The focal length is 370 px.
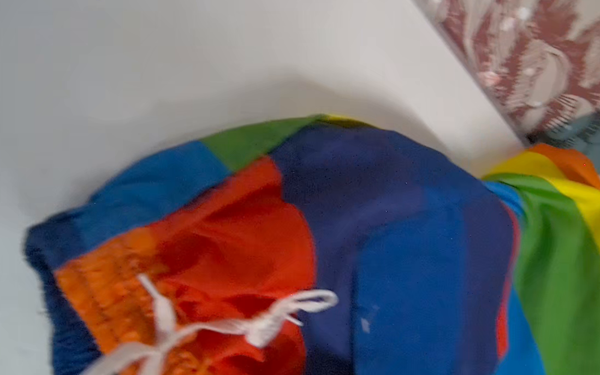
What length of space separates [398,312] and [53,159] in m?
0.189

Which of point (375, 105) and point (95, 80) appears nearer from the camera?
point (95, 80)

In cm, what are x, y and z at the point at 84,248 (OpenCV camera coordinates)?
(-8.0, 2.2, 13.5)

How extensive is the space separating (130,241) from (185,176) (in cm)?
3.5

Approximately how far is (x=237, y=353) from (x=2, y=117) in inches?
5.47

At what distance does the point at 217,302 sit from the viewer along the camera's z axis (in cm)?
15.2

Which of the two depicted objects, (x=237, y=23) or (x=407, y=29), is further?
(x=407, y=29)

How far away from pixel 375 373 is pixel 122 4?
23.1 cm

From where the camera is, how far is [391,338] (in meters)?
0.210

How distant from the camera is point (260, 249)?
15.7cm

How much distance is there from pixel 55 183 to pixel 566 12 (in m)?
0.384

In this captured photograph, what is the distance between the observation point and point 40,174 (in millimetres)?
159

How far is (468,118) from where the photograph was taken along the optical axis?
32.8 centimetres

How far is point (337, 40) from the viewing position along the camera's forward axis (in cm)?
26.0

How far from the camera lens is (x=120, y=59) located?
0.603 ft

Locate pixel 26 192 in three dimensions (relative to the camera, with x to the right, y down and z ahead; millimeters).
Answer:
(-117, 2, 156)

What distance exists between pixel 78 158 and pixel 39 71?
39mm

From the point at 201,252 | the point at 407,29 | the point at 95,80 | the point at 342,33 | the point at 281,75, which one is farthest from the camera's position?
the point at 407,29

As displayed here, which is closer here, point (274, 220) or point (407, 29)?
point (274, 220)

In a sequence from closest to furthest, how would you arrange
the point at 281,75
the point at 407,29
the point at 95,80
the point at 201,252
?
the point at 201,252 → the point at 95,80 → the point at 281,75 → the point at 407,29

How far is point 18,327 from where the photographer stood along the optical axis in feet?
0.481

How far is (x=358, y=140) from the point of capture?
19.3 centimetres

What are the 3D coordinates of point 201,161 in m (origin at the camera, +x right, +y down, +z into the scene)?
(-0.044, -0.010, 0.165)
